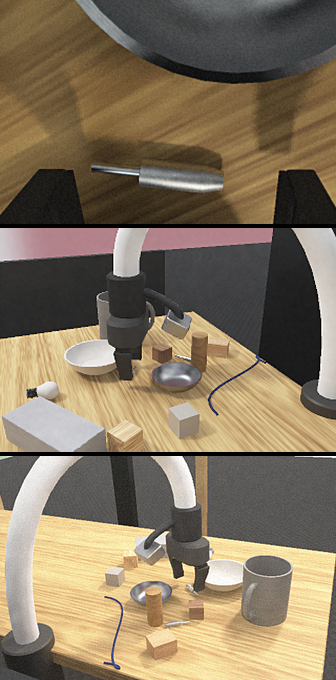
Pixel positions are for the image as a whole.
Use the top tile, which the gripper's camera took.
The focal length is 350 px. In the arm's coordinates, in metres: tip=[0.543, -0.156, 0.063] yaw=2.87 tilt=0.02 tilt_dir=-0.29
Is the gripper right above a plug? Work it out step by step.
Plug: pixel (167, 175)
Going straight down, the gripper lands at: (181, 173)
Error right in the image ≈ -0.005 m
Error up in the image ≈ 0.000 m
Image right, in the arm's axes = (cos(yaw), sin(yaw)) = (cos(2.87), sin(2.87)) = (-0.963, 0.268)
Image up, in the arm's axes = (-sin(yaw), cos(yaw)) = (-0.268, -0.963)
Move = error right · image right + error up · image up = -0.005 · (-0.963, 0.268) + 0.000 · (-0.268, -0.963) = (0.005, -0.001) m
Target = tip + move = (0.543, -0.156) + (0.005, -0.001) = (0.548, -0.157) m
Length of the move = √(0.005² + (-0.001)²) = 0.005 m
Lined up (within 0.02 m)? 0.005 < 0.02, so yes
